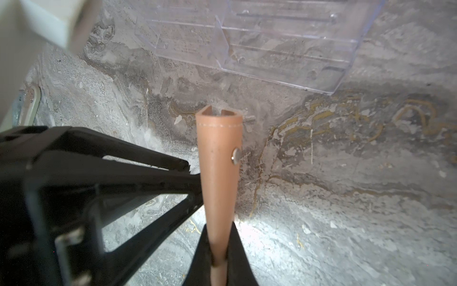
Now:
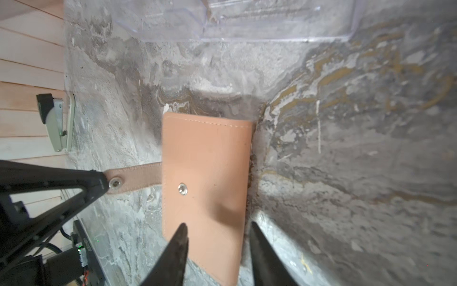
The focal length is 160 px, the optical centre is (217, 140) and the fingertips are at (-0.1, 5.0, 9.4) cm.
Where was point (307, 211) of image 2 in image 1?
[302, 204]
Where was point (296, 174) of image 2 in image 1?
[295, 178]
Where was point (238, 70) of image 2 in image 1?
[253, 99]
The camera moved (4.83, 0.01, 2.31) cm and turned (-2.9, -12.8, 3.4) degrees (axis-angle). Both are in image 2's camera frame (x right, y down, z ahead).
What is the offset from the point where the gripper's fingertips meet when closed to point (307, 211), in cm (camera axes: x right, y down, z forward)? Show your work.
In image 1: (302, 204)
Lens distortion: small
Corrected for the turn = (302, 204) rotated by (2.9, 12.8, -3.4) degrees = (357, 198)
Disparity in x = 357 - 307 = 50 px
Pixels from centre = 357 - 217 = 140 px
Depth = (focal length * move right - pixels from centre * move ahead) / disparity = (160 * 4.83 - 140 * 2.31) / 50 = (772.8 - 323.4) / 50 = 449.4 / 50 = 9.0 cm
Right of the camera: about 5.1 cm
Down from the camera: about 3.7 cm
From the fingertips = (right, down, depth) - fingertips = (5.1, 3.7, 9.0) - (-0.1, 5.0, 9.4) = (5.2, -1.3, -0.4) cm
Between the fingers? no
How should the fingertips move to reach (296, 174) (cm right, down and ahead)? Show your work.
In image 1: (295, 178)
Lens distortion: small
Corrected for the turn = (295, 178) rotated by (2.9, 12.8, -3.4) degrees = (347, 168)
Disparity in x = 347 - 296 = 51 px
Pixels from centre = 347 - 217 = 130 px
Depth = (focal length * move right - pixels from centre * move ahead) / disparity = (160 * 4.83 - 130 * 2.31) / 51 = (772.8 - 300.3) / 51 = 472.5 / 51 = 9.3 cm
Right of the camera: about 4.6 cm
Down from the camera: about 1.8 cm
From the fingertips = (right, down, depth) - fingertips = (4.6, 1.8, 9.3) - (-0.1, 5.0, 9.4) = (4.7, -3.2, -0.1) cm
Between the fingers? no
